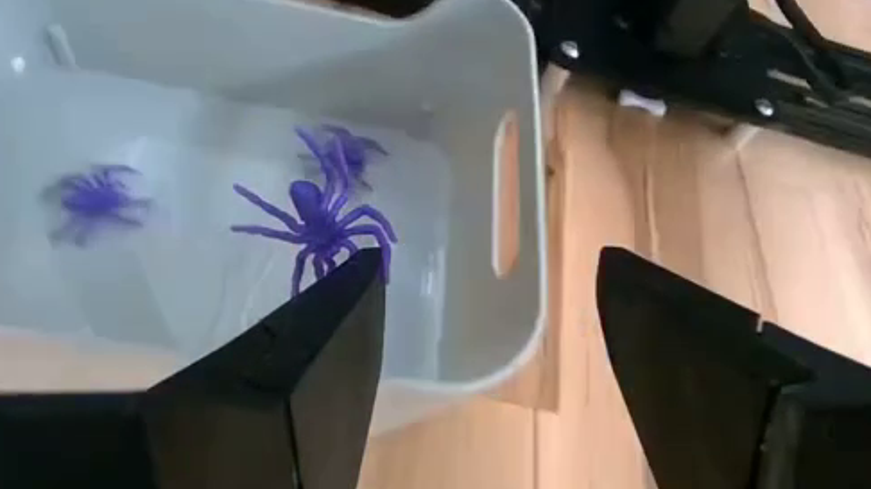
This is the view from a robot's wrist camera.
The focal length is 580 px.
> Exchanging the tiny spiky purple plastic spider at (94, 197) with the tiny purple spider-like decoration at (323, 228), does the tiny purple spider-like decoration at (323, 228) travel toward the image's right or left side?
left
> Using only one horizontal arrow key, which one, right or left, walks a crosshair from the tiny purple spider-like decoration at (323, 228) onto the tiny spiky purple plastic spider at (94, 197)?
left
